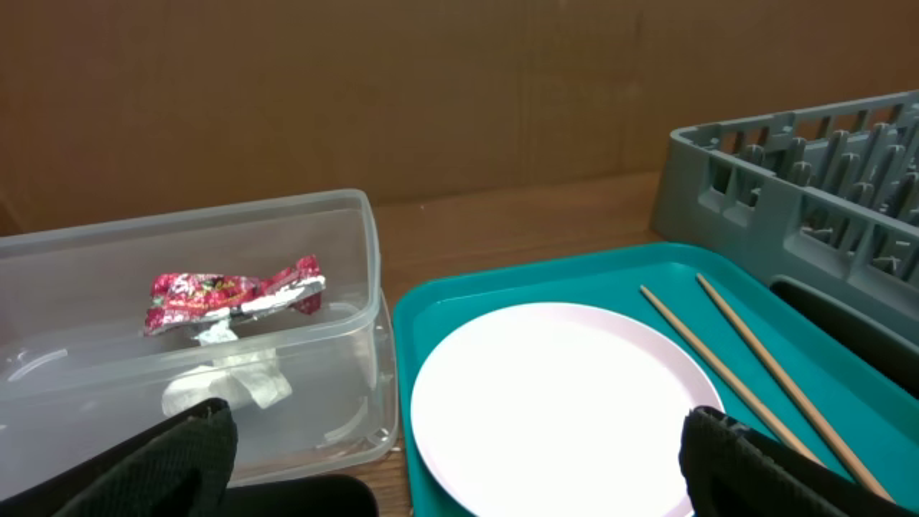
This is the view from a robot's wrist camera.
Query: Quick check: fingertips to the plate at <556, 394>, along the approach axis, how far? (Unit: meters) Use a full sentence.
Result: To be level with the plate at <556, 394>, the gripper must still advance 0.169 m.
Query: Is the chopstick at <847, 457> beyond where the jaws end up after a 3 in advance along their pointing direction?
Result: yes
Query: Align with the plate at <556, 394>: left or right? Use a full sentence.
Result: The plate at <556, 394> is positioned to the gripper's right.
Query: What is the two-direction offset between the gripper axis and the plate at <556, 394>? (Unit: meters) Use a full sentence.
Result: The sideways and vertical offset from the gripper's axis to the plate at <556, 394> is 0.063 m right and 0.145 m down.
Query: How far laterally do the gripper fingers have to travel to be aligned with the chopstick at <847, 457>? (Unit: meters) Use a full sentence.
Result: Laterally, the chopstick at <847, 457> lies away from the gripper tips by 0.215 m right.
